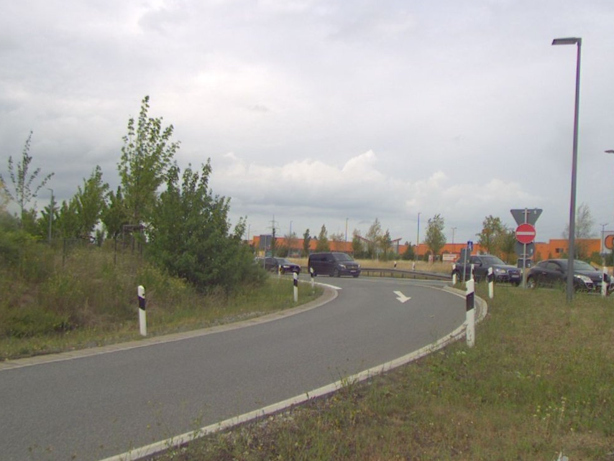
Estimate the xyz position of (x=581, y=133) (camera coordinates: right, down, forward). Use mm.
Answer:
(7377, -2501, 17455)

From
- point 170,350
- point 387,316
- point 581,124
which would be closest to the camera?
point 170,350

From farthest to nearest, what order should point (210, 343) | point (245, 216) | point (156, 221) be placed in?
point (245, 216), point (156, 221), point (210, 343)

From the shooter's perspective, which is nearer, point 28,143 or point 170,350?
point 170,350

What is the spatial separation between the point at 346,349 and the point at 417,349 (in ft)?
3.49

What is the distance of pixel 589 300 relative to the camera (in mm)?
16927

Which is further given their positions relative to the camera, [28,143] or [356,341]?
[28,143]

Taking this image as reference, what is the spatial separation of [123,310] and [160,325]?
2708mm

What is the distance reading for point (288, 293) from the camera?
25161 millimetres

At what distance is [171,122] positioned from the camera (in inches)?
951

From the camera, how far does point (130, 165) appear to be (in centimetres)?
2293

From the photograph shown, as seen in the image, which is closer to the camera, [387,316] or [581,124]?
[387,316]

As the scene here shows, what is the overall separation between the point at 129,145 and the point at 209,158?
321 centimetres

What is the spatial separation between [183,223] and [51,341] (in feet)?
37.3

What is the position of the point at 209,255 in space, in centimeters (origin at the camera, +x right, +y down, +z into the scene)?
(-373, 90, 2304)

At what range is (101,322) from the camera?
50.0ft

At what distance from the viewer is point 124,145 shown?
24.1m

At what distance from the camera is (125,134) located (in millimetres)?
24123

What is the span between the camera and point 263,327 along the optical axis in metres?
13.3

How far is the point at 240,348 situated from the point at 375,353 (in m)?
2.25

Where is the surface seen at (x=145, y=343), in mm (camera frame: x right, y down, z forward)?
(-2981, 1997, 11059)

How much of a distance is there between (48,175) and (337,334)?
24470 millimetres

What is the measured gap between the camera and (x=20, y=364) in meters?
8.84
